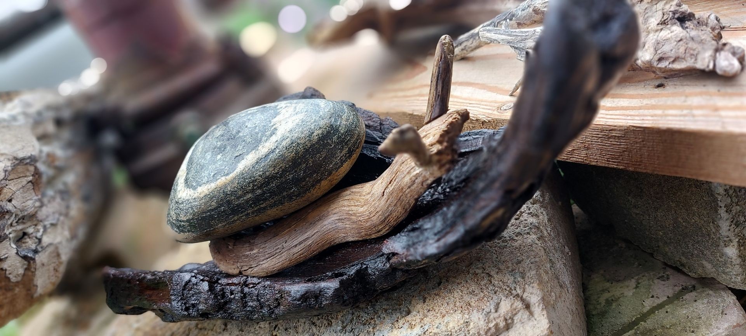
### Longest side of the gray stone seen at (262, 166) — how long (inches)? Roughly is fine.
3

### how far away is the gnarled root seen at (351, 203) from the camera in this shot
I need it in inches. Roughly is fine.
9

